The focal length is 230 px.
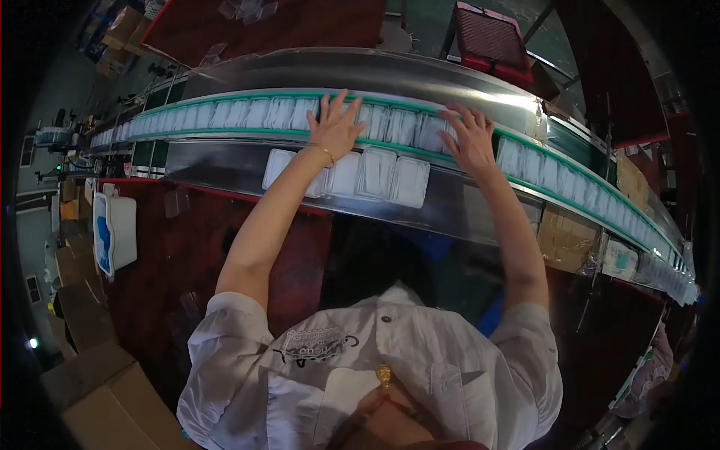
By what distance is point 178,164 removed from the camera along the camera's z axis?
20.00 inches

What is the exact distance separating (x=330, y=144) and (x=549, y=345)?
0.40 metres

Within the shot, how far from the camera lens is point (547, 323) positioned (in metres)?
0.20

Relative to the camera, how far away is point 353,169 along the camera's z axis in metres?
0.40

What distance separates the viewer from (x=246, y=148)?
46.9 cm

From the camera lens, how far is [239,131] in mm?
452

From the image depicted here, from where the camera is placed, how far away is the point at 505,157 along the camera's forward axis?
37.4 cm

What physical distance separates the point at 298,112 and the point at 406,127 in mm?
223

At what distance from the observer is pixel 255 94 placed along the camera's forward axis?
1.419 ft

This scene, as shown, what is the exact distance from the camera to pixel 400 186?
391 mm

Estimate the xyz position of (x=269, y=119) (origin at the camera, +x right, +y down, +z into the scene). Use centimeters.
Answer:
(-19.2, -25.3, 43.7)

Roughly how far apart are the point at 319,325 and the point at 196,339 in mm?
147

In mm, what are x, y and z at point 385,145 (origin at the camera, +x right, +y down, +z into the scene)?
(54, -165, 407)

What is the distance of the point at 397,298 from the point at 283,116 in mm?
450

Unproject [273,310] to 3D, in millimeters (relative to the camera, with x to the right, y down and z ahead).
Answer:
(-219, 200, 552)

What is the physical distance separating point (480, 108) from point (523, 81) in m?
0.44

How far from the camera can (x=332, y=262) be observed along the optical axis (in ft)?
4.05

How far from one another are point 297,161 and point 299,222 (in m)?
0.22
